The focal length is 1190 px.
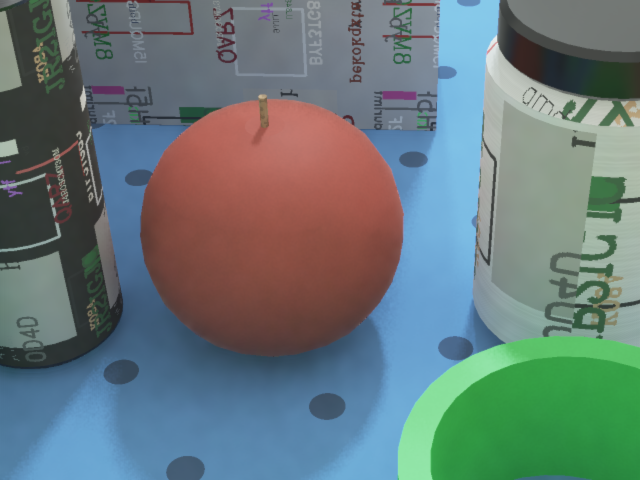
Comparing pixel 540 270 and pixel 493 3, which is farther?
pixel 493 3

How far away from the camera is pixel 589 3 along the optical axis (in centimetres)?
33.2

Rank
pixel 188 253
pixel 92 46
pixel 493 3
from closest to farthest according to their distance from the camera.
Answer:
1. pixel 188 253
2. pixel 92 46
3. pixel 493 3

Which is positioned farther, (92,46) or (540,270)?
(92,46)

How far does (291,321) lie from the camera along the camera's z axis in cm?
35.3

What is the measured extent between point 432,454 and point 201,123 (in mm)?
131

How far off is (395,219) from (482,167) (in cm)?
3.1

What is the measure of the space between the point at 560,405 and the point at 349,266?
7.2cm

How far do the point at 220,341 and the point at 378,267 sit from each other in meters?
0.05

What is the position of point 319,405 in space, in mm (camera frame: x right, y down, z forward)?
(0, 52, 374)

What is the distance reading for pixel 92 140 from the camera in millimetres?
365

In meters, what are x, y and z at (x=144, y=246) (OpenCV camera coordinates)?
(-0.054, 0.002, 0.369)

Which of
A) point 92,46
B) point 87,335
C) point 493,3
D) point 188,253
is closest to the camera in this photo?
point 188,253

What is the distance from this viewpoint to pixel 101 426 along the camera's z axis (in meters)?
0.37

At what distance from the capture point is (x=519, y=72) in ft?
1.09

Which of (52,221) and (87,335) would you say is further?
(87,335)

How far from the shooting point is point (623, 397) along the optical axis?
0.32m

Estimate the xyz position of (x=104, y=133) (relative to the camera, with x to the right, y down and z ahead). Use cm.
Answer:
(-9.0, -4.5, 50.1)

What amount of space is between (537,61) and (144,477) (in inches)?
6.50

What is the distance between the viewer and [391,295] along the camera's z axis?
414mm

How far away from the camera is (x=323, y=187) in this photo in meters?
0.35

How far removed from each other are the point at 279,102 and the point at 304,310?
0.223ft

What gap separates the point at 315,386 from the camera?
1.248 feet
